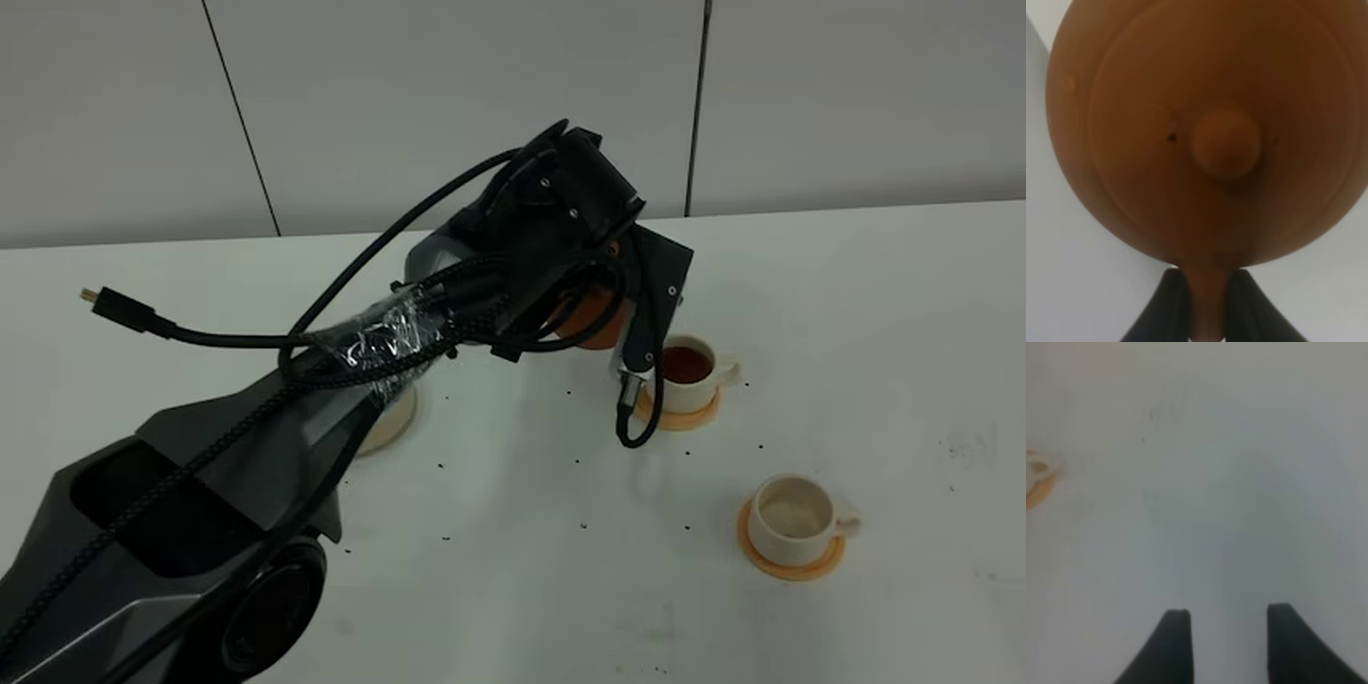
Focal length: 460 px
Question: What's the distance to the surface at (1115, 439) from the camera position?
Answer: approximately 15.5 inches

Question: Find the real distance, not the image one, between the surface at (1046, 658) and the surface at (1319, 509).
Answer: approximately 8.4 inches

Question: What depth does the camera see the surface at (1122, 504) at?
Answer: approximately 13.9 inches

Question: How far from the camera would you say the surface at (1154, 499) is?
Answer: approximately 14.0 inches

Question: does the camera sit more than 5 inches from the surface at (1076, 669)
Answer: yes

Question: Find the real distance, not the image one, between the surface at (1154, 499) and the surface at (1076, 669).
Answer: approximately 5.3 inches

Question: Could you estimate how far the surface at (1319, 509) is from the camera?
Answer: approximately 13.3 inches

